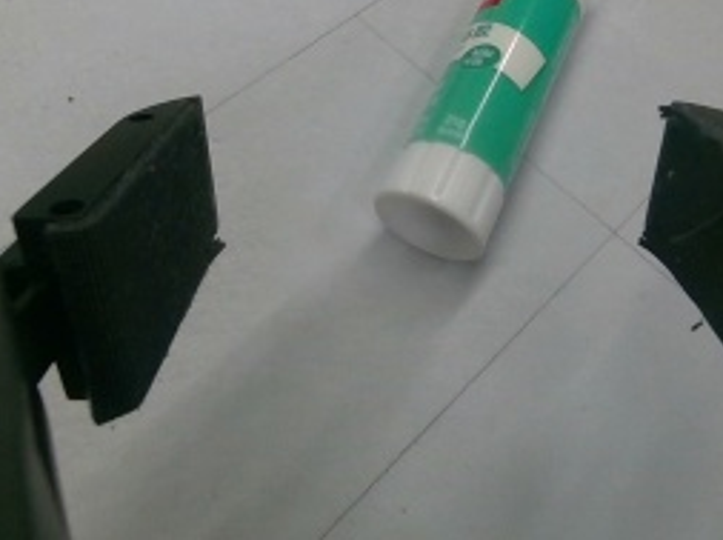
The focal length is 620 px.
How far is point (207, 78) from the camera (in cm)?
16.4
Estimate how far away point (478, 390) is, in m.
0.128
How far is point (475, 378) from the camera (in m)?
0.129
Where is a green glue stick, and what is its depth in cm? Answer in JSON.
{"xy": [438, 201], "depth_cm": 12.3}
